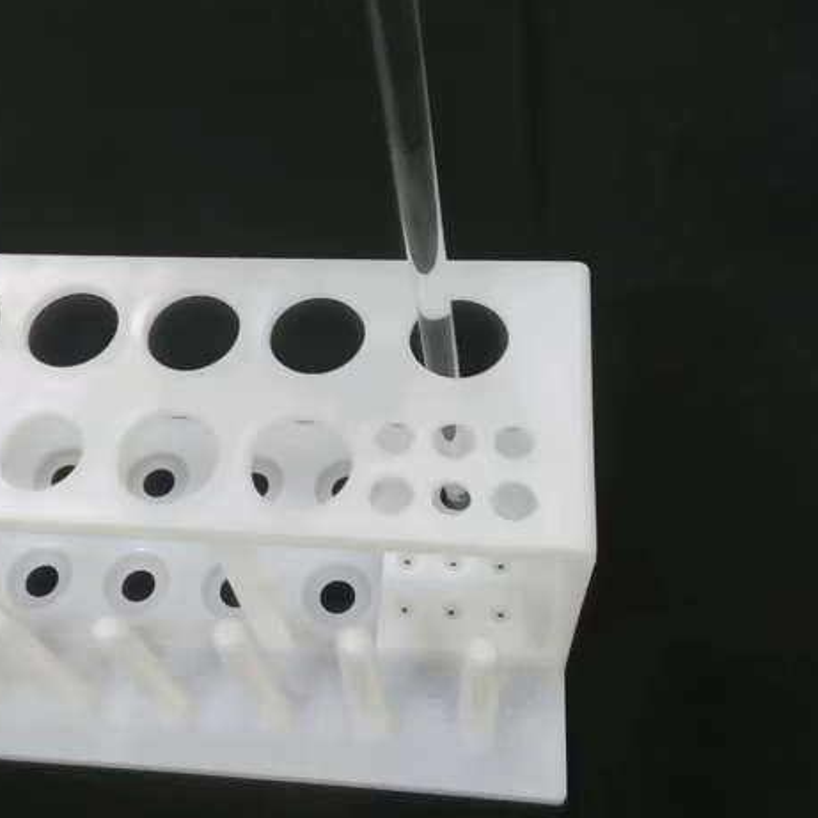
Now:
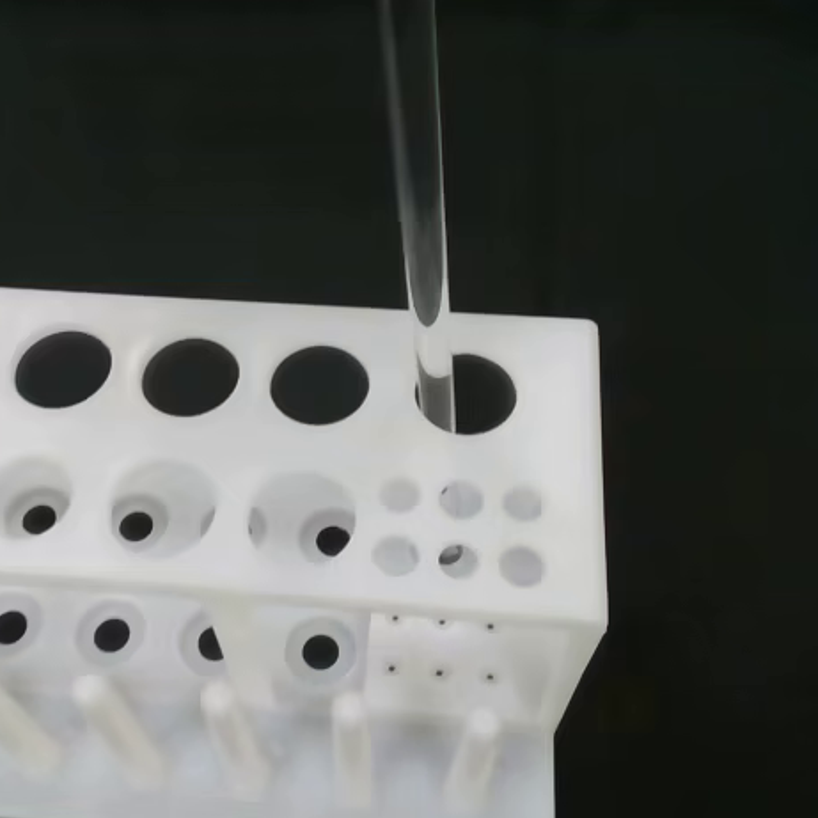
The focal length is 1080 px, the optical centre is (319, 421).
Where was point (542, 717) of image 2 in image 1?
[549, 651]
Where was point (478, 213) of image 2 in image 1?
[487, 165]
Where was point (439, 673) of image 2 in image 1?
[450, 613]
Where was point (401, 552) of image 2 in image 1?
[396, 492]
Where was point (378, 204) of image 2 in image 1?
[389, 160]
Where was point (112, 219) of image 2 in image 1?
[129, 186]
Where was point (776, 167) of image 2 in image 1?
[787, 105]
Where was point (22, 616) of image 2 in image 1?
[53, 570]
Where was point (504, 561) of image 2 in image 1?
[496, 497]
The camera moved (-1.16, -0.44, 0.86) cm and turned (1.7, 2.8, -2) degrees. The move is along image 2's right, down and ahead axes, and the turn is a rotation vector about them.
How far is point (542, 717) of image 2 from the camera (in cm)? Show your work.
Match in image 1: (549, 651)
Lens distortion: small
With the camera's turn undone = (549, 651) rotated by (-1.7, -2.8, 2) degrees = (487, 689)
Shift in x = 487 - 542 = -55 px
Pixels from centre = 487 - 319 = 168 px
Depth = (focal length · move right - pixels from centre · move ahead) / shift = (1080 · (-1.16) - 168 · 0.86) / (-55) = (-1252.8 - 144.48) / (-55) = -1397.28 / (-55) = 25.4 cm
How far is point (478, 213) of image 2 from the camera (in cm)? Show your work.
Match in image 1: (487, 165)
Lens distortion: small
With the camera's turn undone = (487, 165) rotated by (-1.7, -2.8, 2) degrees = (441, 205)
Shift in x = 441 - 478 = -37 px
Pixels from centre = 441 - 319 = 122 px
Depth = (focal length · move right - pixels from centre · move ahead) / shift = (1080 · (-1.16) - 122 · 0.86) / (-37) = (-1252.8 - 104.92) / (-37) = -1357.72 / (-37) = 36.7 cm
